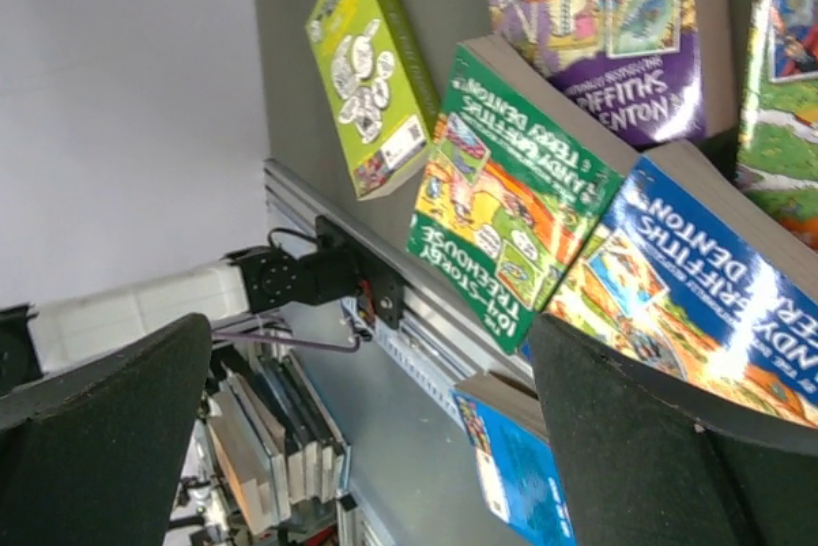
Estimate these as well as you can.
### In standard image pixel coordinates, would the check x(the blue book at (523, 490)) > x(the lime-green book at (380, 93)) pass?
Yes.

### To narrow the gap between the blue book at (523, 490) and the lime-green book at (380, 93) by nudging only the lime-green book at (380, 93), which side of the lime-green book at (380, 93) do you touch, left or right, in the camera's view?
Left.

